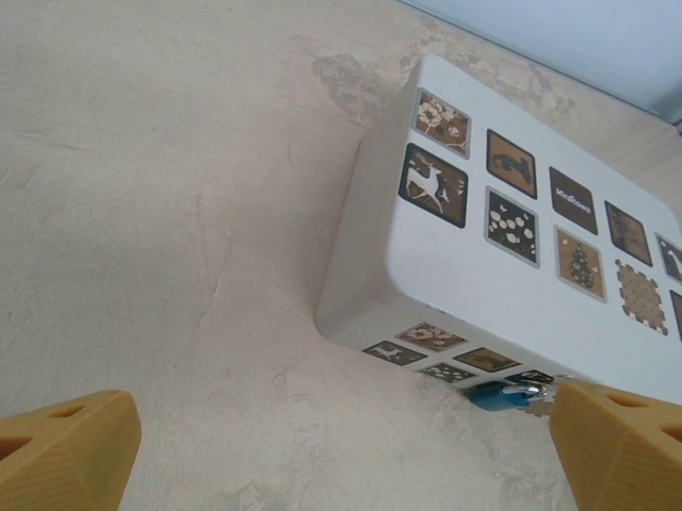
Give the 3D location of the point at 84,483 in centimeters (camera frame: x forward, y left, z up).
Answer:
(7.7, 4.7, -4.3)

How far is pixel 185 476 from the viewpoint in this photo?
0.18 meters

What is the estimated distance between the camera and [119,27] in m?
0.27

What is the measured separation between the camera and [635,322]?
0.24 m

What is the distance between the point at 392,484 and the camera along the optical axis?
222mm

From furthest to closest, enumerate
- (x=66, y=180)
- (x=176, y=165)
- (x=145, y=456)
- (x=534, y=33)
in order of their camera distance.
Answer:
(x=534, y=33) → (x=176, y=165) → (x=66, y=180) → (x=145, y=456)

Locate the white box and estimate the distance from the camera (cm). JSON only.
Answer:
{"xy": [512, 245], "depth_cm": 21.7}

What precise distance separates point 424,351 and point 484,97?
0.17 m

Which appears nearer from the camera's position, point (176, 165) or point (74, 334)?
point (74, 334)

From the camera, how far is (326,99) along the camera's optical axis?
0.33 meters

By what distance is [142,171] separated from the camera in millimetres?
237

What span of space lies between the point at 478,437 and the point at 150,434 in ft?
0.63

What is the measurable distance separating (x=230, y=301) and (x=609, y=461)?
0.19m

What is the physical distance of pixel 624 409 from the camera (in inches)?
2.95

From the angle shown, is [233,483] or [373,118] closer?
[233,483]

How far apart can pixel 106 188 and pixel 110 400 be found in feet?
0.56

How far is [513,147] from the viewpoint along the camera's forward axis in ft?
0.85

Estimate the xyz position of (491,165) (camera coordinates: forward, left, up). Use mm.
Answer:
(239, -90, 50)

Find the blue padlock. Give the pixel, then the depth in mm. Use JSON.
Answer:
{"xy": [501, 396], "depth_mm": 241}
